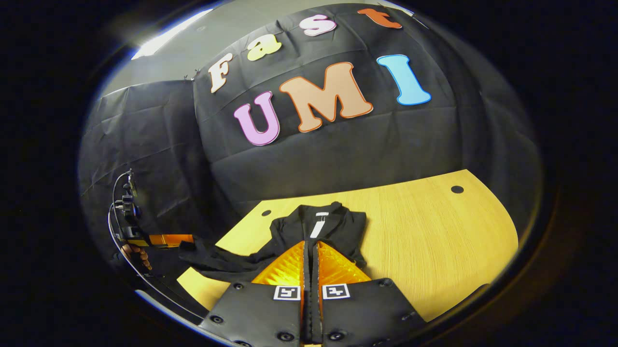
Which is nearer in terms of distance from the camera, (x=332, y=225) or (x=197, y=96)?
(x=332, y=225)

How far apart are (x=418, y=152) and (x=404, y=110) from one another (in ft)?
0.66

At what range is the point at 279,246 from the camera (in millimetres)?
438

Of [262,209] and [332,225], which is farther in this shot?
[262,209]

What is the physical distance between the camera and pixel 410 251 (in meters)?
0.29

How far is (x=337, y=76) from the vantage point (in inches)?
18.90

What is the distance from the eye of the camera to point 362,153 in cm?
62.4

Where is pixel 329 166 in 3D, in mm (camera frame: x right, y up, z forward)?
(113, 113, 715)

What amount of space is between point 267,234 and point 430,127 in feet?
2.65

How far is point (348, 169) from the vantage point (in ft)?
2.25

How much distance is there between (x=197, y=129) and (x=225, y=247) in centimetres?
96.9

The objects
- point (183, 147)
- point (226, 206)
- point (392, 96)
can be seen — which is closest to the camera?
point (392, 96)

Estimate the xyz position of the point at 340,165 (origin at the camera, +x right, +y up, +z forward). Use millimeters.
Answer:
(160, 120, 691)

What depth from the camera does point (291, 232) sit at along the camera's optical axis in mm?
490

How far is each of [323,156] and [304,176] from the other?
15.5 centimetres

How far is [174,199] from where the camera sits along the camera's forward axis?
0.88 metres

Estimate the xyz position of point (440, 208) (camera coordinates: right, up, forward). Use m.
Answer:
(0.421, -0.072, 0.358)

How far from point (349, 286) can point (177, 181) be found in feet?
4.17

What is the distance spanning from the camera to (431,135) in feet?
1.49

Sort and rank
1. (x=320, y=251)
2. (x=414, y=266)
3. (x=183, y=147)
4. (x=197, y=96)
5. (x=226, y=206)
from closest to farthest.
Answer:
(x=320, y=251) < (x=414, y=266) < (x=197, y=96) < (x=183, y=147) < (x=226, y=206)

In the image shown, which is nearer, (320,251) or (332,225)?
(320,251)

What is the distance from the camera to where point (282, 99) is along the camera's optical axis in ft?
2.03

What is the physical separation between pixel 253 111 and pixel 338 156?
503 mm
